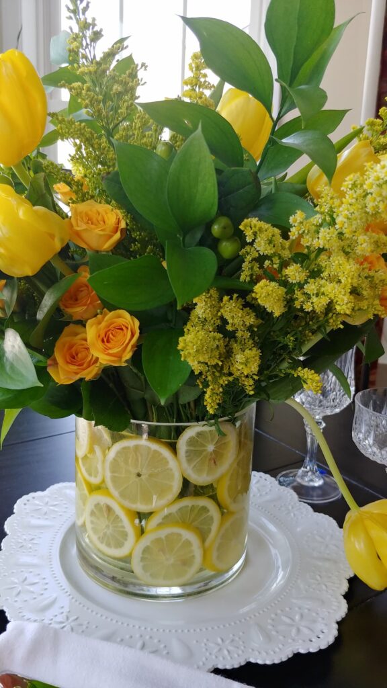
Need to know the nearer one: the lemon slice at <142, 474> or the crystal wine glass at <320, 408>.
the lemon slice
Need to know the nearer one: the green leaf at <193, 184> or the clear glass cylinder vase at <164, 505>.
the green leaf
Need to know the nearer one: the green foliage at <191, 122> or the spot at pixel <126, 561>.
the green foliage at <191, 122>
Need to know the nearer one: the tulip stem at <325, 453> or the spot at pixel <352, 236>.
the spot at pixel <352, 236>
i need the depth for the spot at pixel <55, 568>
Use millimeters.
838 mm
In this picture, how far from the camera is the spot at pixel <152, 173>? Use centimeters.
65.9 cm
